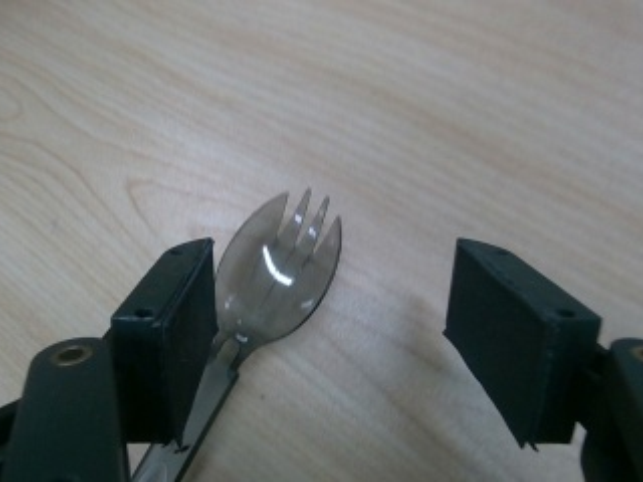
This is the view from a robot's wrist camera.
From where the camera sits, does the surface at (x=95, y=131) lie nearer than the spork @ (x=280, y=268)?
no
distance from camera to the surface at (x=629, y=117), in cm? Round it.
15 cm
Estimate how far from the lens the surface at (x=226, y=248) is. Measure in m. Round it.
0.14 m
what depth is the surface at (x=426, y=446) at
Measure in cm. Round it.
12 cm
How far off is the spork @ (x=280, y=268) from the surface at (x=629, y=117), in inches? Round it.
5 in
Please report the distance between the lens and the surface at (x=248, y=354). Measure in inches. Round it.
5 in
